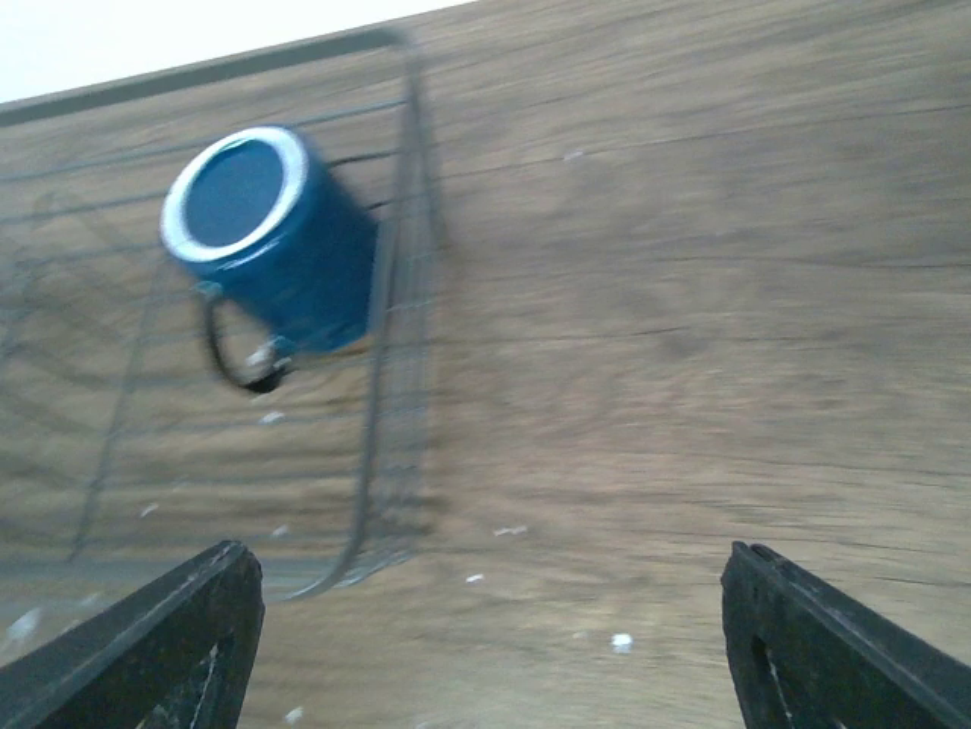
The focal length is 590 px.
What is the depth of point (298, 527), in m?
0.311
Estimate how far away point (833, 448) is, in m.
0.260
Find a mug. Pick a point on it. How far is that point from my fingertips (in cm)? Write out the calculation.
Where the fingertips would meet: pixel (492, 578), depth ≈ 9.5 cm
Mug: pixel (281, 245), depth ≈ 25.6 cm
Forward = object depth − fingertip depth = 25.6 − 9.5 = 16.1 cm
Right of the fingertips ≈ -8.9 cm
Down from the fingertips ≈ -8.6 cm
Distance = √(forward² + right² + down²) = √(16.1² + (-8.9)² + (-8.6)²) = 20.3 cm
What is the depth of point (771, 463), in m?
0.264
